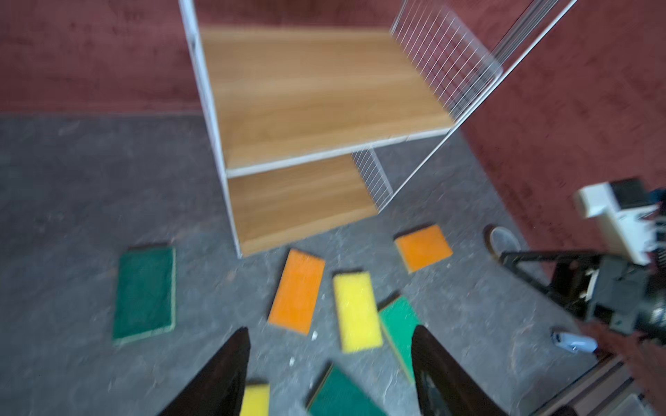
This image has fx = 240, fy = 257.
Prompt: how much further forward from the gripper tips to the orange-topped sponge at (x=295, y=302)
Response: The orange-topped sponge at (x=295, y=302): 21.8 cm.

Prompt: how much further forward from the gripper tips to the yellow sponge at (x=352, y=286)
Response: The yellow sponge at (x=352, y=286): 25.4 cm.

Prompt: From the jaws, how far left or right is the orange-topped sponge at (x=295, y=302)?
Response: Roughly 5.5 cm to the left.

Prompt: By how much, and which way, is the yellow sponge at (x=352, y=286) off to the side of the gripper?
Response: Something like 4.4 cm to the right.

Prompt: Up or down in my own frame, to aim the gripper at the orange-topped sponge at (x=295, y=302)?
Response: Move down.

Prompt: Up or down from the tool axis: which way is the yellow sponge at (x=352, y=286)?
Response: Move down.

